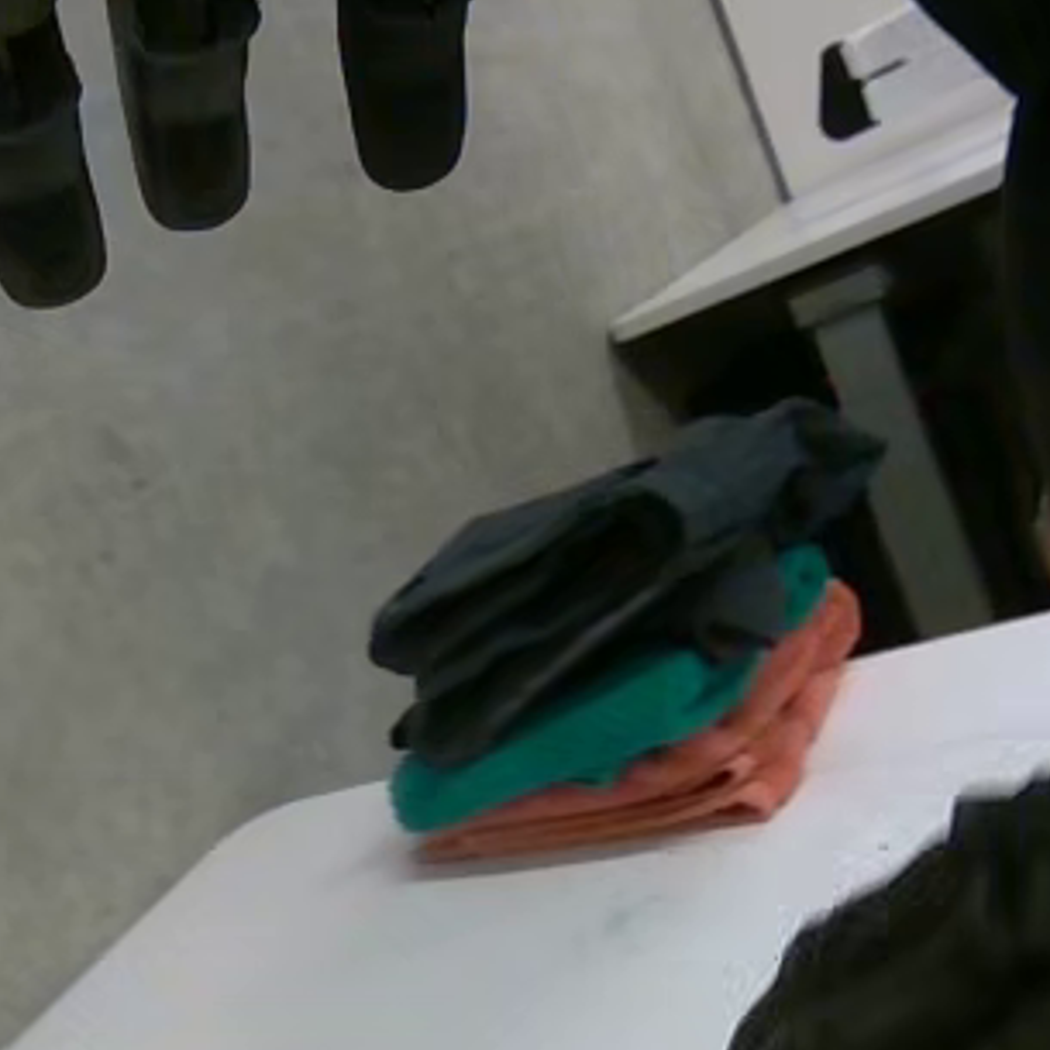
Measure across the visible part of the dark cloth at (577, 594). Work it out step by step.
True size ≈ 25.8 cm
Edges: (390, 670), (866, 479)
Apparent size = √((866 − 390)² + (670 − 479)²) = 513 px
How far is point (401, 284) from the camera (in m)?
1.34
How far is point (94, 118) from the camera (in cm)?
100.8
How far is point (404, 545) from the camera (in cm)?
124.1
